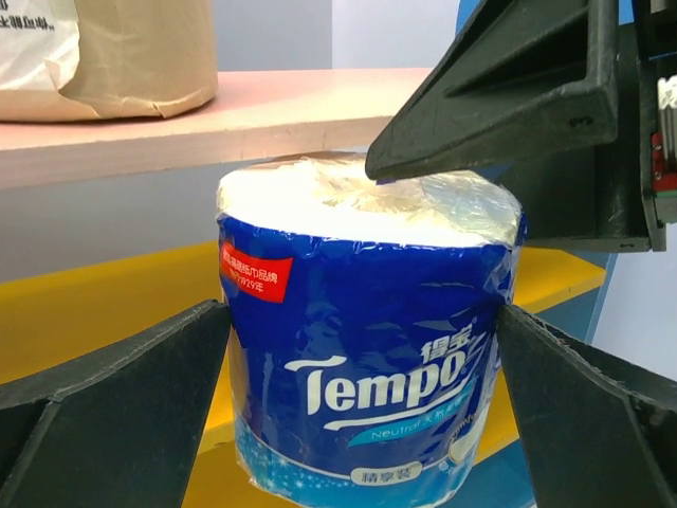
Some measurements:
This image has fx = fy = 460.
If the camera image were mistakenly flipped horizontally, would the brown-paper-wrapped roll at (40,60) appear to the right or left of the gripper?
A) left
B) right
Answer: B)
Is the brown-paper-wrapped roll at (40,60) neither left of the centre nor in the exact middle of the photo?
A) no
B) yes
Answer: A)
